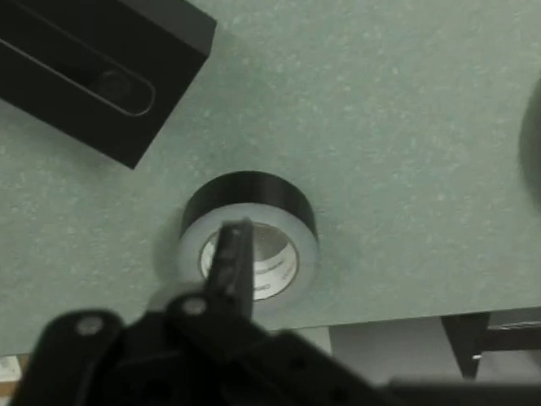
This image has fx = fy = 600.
### please estimate depth for the round black tape roll at (275, 271)
I need it in centimetres.
53.1

### please estimate depth for the surface at (115, 248)
I need it in centimetres.
54.3

### please estimate depth for the surface at (438, 117)
I need it in centimetres.
47.8

### please estimate depth for the speckled grey desk at (404, 118)
I need it in centimetres.
47.8

### please estimate depth for the surface at (423, 41)
I need it in centimetres.
44.4

### please estimate depth for the surface at (113, 70)
I need it in centimetres.
37.4

